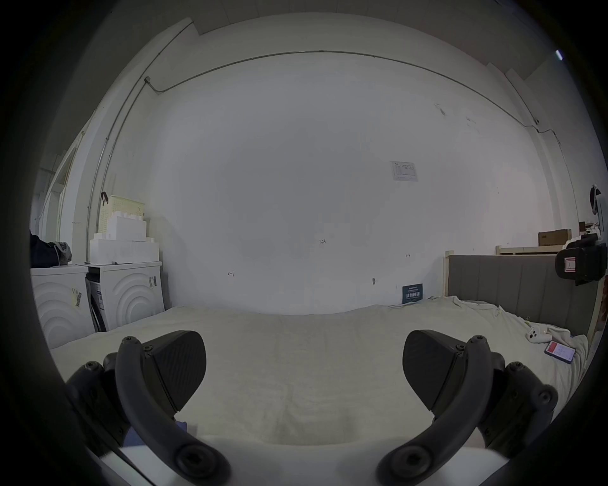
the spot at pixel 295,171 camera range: 1.20 m
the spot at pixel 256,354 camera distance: 0.59 m
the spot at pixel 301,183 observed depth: 1.20 m
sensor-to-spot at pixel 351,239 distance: 1.17 m
